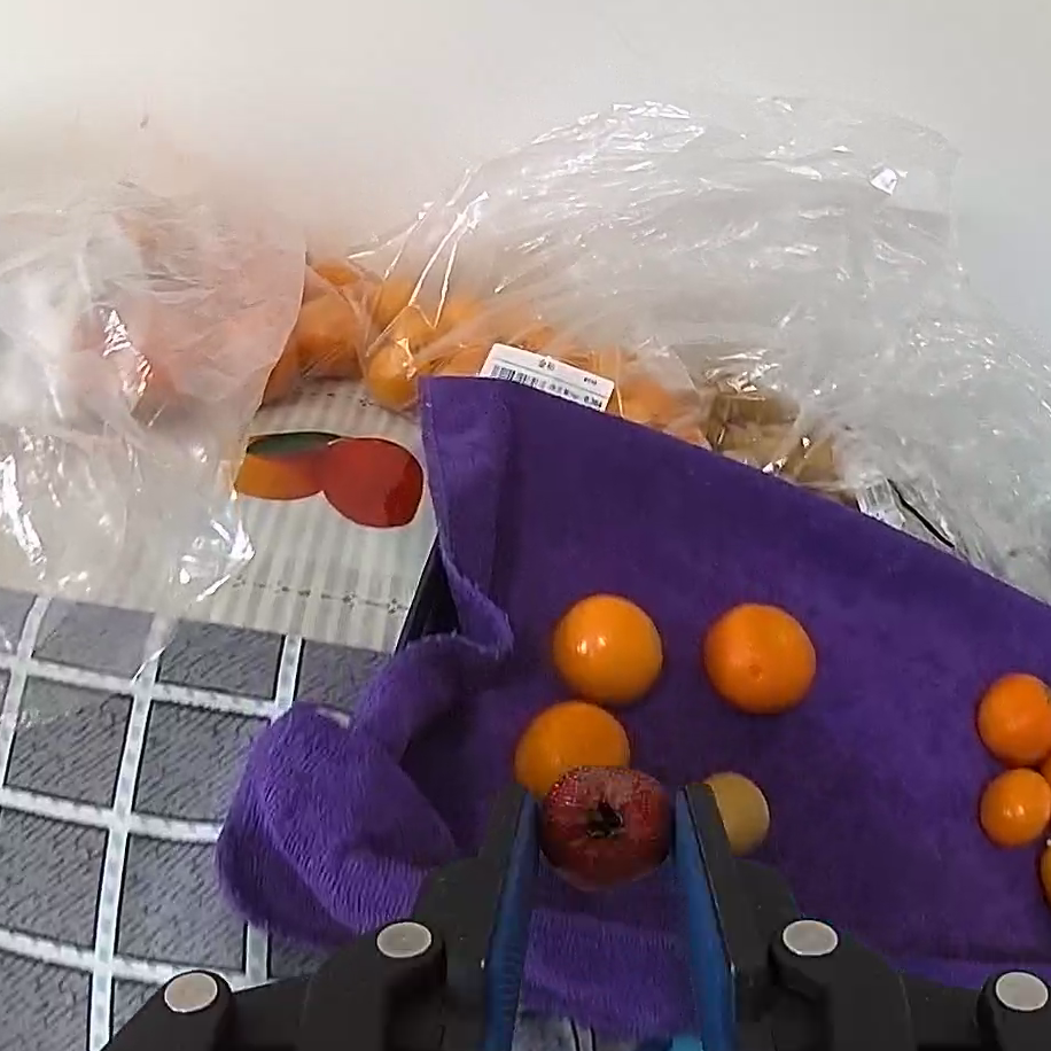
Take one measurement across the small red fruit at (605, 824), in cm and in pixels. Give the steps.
Physical span ≈ 2.0 cm
Endpoints: (605, 768), (605, 887)
Span in the image = 887 − 768 = 119 px
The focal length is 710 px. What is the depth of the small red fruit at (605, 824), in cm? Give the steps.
Depth = focal length × physical span ÷ span in the image = 710 × 2.0 ÷ 119 = 11.9 cm
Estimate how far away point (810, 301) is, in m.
0.334
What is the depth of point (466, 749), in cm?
19.8
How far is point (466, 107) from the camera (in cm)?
27.6
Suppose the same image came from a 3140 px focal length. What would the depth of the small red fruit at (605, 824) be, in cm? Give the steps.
Depth = focal length × physical span ÷ span in the image = 3140 × 2.0 ÷ 119 = 52.8 cm
